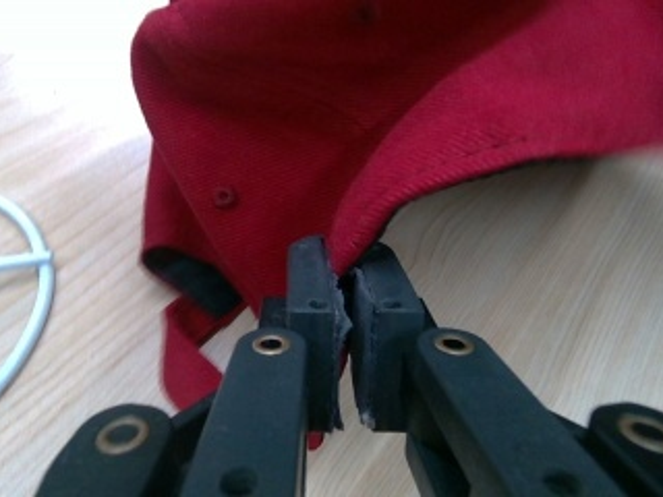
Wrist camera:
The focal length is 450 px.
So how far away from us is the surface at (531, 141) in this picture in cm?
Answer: Approx. 9.1 cm.
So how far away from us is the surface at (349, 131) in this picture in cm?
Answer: Approx. 15.3 cm.
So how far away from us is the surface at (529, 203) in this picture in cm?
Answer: Approx. 23.2 cm.
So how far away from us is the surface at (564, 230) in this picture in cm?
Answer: Approx. 22.4 cm.
